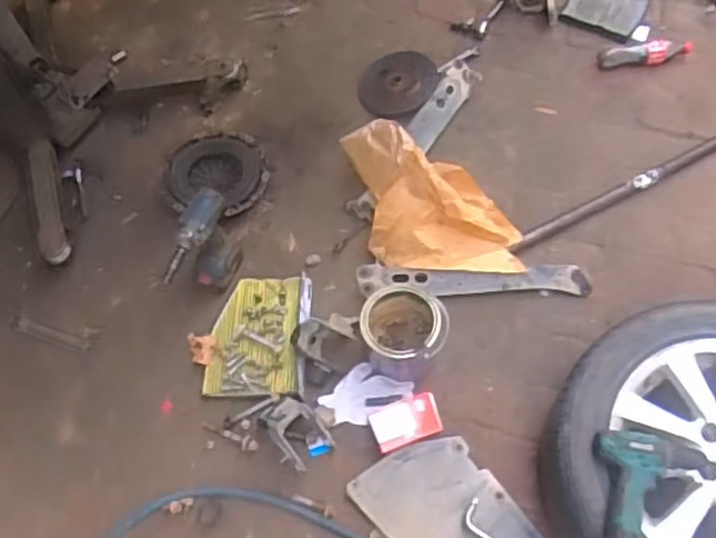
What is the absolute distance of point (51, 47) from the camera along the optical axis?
1.866 meters

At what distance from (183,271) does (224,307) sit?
0.386 ft

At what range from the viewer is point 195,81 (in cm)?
175.9

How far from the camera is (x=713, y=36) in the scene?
5.432 ft

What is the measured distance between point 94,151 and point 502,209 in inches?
37.73

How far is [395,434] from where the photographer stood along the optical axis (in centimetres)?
137.8

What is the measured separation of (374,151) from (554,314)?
1.625 ft

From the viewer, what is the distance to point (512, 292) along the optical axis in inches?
59.59

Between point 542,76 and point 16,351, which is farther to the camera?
point 542,76

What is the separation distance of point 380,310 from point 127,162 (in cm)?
74.9

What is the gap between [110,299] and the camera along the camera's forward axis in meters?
1.560

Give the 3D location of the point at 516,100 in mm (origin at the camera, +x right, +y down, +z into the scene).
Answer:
(370, -391, 1706)

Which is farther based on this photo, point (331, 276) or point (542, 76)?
point (542, 76)

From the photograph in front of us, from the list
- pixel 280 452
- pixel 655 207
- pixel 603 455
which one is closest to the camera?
pixel 603 455

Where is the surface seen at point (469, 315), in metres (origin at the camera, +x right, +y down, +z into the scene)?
(0.230, 0.095, 1.518)

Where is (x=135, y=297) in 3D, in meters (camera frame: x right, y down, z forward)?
(-0.467, 0.060, 1.568)

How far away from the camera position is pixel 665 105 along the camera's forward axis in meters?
1.618

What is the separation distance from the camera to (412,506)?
1.341 meters

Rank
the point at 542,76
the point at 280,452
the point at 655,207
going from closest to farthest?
the point at 280,452 < the point at 655,207 < the point at 542,76

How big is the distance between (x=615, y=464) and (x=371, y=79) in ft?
3.456

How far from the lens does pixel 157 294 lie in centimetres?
156.8

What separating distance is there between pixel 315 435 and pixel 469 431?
29.2 cm

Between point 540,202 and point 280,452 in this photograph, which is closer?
point 280,452
